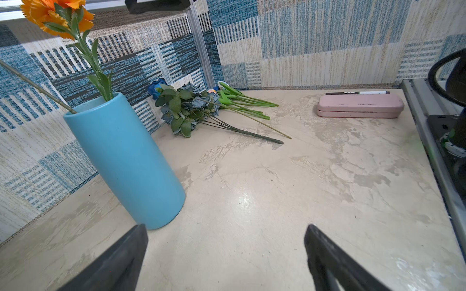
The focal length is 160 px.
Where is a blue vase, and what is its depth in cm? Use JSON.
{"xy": [118, 146], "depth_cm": 22.0}
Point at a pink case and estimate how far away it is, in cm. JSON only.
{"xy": [350, 105], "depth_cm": 40.4}
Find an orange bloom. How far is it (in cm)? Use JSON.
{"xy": [39, 12], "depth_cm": 20.1}
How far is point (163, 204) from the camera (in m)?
0.285
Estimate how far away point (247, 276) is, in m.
0.215
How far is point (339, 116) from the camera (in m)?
0.421
